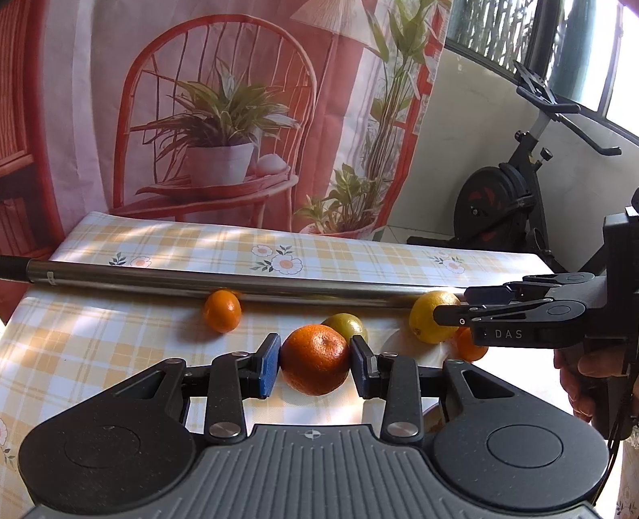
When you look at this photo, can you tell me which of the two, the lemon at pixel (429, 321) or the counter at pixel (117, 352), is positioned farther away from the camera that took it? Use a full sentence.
Comparing the lemon at pixel (429, 321) with the counter at pixel (117, 352), the object at greater depth is the lemon.
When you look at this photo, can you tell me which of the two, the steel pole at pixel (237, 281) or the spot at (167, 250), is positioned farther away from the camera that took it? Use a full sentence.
Comparing the steel pole at pixel (237, 281) with the spot at (167, 250), the object at greater depth is the spot at (167, 250).
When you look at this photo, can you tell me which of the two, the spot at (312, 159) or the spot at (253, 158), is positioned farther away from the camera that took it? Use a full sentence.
Comparing the spot at (312, 159) with the spot at (253, 158), the object at greater depth is the spot at (312, 159).
